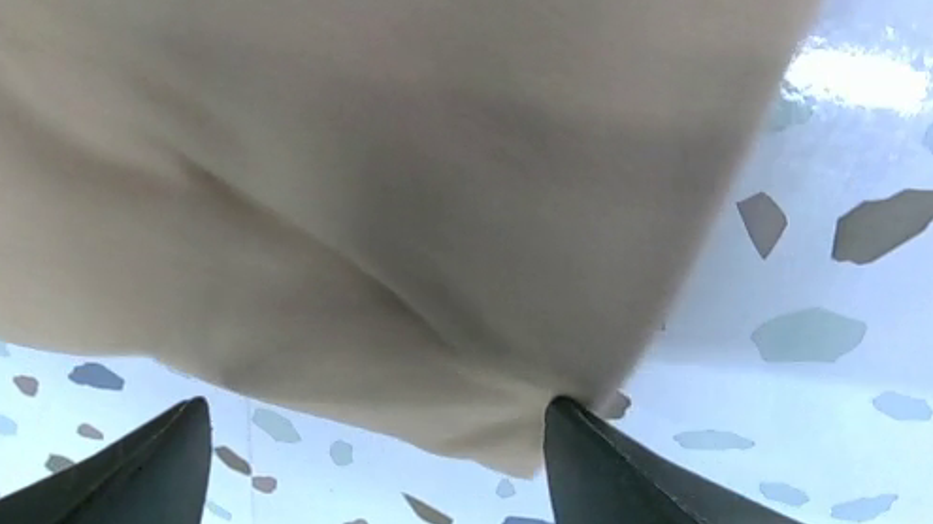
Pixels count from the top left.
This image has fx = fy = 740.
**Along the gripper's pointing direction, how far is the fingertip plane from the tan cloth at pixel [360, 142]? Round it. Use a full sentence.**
Looking down the gripper's axis, the fingertips are behind the tan cloth at pixel [360, 142] by 2 centimetres.

